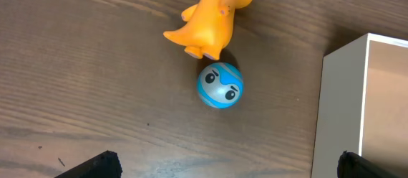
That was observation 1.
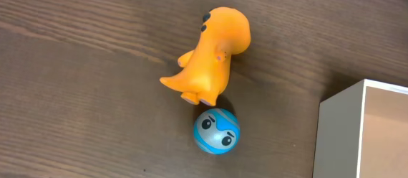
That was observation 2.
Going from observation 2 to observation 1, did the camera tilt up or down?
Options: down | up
down
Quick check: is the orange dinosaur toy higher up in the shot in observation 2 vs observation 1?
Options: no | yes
no
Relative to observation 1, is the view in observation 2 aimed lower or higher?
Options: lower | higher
higher
